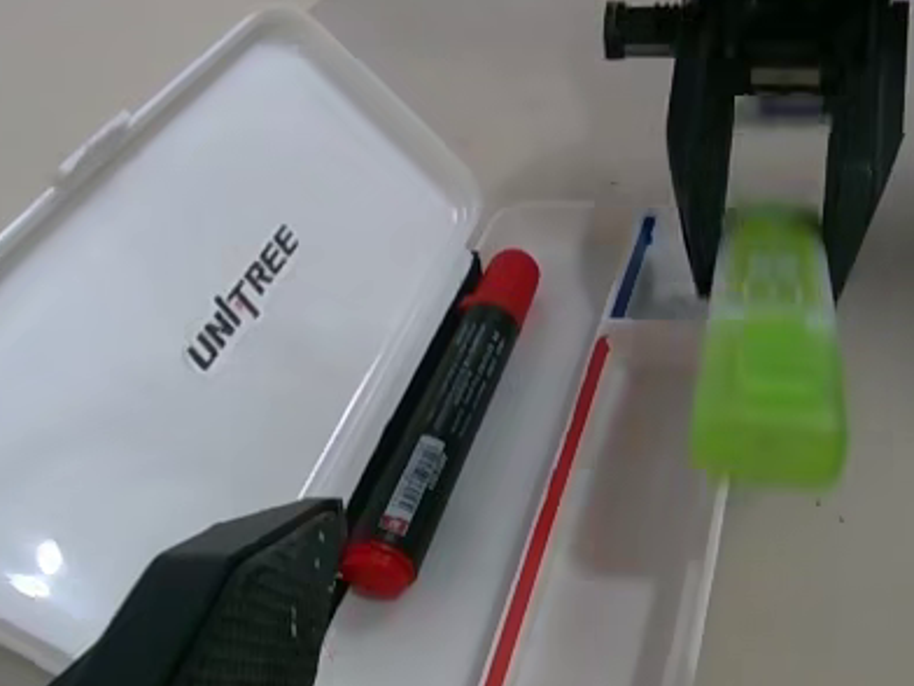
If the image were rotated 180 degrees, which side would the lid be on, left or right? right
If someone blew on the lid from the side facing away from the middle of the photo, which way would it drift in the image, left or right? right
